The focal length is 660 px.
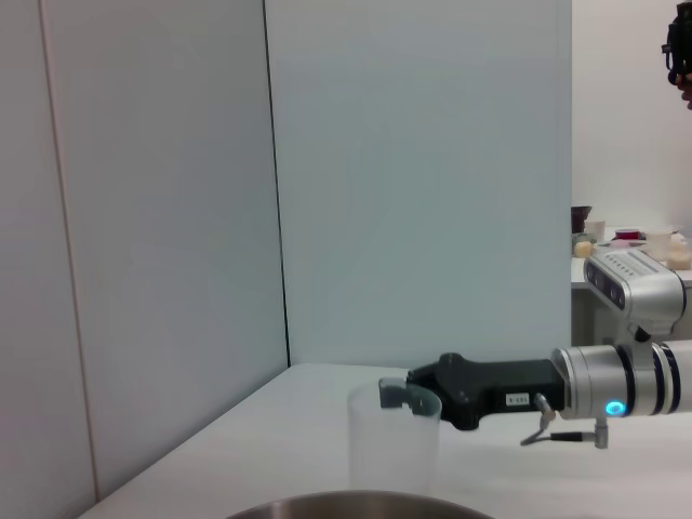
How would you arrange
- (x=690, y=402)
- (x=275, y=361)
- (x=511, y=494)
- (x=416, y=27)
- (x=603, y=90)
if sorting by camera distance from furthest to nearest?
1. (x=603, y=90)
2. (x=275, y=361)
3. (x=416, y=27)
4. (x=511, y=494)
5. (x=690, y=402)

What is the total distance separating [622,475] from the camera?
589 mm

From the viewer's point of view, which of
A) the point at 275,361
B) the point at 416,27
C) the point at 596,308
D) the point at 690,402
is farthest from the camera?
the point at 596,308

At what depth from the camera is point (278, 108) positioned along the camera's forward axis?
91.8cm

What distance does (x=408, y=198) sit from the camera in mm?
889

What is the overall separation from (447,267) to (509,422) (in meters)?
0.242

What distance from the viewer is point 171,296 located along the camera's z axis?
709 mm

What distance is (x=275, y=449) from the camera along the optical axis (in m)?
0.690

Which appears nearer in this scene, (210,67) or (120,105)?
(120,105)

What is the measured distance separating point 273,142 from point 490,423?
18.79 inches

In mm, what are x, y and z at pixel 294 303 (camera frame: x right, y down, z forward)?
(-65, 61, 970)

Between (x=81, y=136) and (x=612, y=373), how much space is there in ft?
1.585

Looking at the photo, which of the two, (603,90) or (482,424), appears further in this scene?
(603,90)

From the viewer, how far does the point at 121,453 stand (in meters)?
0.640

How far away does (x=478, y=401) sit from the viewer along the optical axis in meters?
0.515

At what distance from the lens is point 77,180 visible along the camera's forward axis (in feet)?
1.900

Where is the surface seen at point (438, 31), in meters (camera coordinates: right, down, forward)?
(0.126, -0.291, 0.836)

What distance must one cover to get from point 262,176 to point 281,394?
0.293m

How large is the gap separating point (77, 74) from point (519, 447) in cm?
54.1

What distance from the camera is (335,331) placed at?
959 mm

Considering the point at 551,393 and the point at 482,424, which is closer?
the point at 551,393

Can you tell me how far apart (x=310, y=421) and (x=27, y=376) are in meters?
0.324

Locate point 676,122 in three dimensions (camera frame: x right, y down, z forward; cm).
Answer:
(117.8, -48.8, 232.3)
